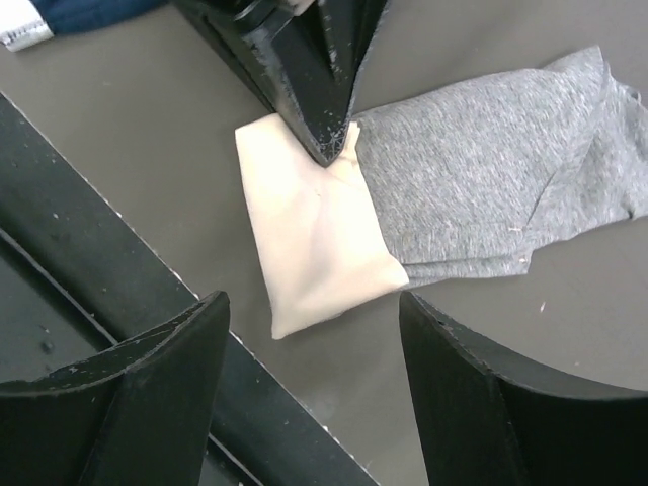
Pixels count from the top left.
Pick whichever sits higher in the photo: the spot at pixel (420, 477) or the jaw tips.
the jaw tips
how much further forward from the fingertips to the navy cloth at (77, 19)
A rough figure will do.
approx. 9 cm
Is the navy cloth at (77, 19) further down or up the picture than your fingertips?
up
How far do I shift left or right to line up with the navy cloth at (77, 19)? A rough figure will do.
left: 9 cm
